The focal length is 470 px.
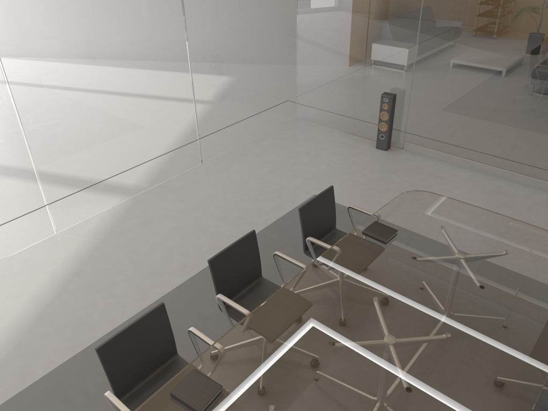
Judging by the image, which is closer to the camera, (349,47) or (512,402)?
(512,402)

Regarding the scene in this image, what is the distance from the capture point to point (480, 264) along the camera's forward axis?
2.93 meters

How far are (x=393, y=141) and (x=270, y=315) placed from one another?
4014 mm

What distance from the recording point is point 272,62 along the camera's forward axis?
20.2 ft

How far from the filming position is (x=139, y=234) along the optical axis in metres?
4.55

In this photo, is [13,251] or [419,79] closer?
[13,251]

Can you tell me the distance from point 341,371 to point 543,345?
3.41ft

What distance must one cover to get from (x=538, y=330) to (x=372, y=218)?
1.28 metres

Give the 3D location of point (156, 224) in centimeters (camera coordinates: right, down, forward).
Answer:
(-116, 19, 469)

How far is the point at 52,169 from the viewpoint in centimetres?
435

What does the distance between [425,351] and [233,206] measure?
2.91 meters

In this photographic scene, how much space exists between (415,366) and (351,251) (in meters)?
0.93

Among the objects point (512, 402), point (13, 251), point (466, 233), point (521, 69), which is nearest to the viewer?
point (512, 402)

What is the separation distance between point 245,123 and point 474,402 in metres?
4.64

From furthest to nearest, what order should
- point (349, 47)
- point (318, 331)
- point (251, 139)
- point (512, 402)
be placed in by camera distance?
point (251, 139) > point (349, 47) > point (318, 331) > point (512, 402)

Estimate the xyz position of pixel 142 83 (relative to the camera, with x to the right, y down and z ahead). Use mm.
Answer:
(-1320, -1224, 4770)

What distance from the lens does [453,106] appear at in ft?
17.5

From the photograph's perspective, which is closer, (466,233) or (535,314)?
(535,314)

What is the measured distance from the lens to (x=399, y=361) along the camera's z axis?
232cm

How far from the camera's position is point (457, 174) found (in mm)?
5411

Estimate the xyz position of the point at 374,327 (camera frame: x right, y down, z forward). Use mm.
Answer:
(535, 645, 2516)

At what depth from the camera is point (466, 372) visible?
226 centimetres

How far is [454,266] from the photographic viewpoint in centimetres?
292
